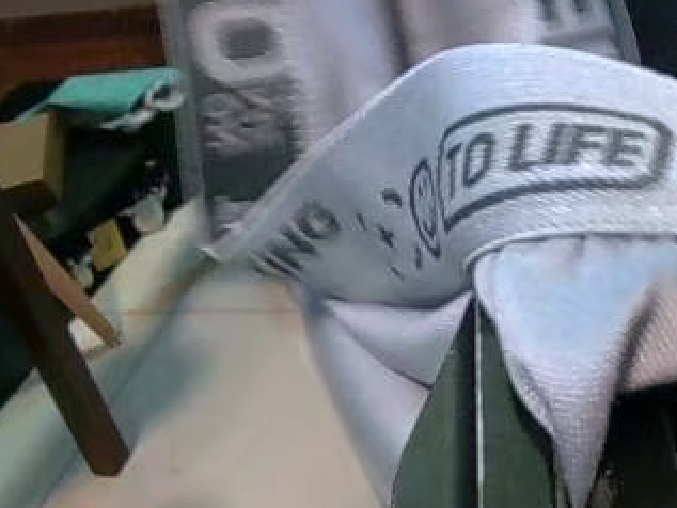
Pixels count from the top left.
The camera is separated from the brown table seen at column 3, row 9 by 889mm.
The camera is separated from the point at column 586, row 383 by 72mm.
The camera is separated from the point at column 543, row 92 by 95mm.
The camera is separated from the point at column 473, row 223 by 95mm.
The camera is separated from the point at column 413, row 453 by 74mm.
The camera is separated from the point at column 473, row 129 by 99mm.
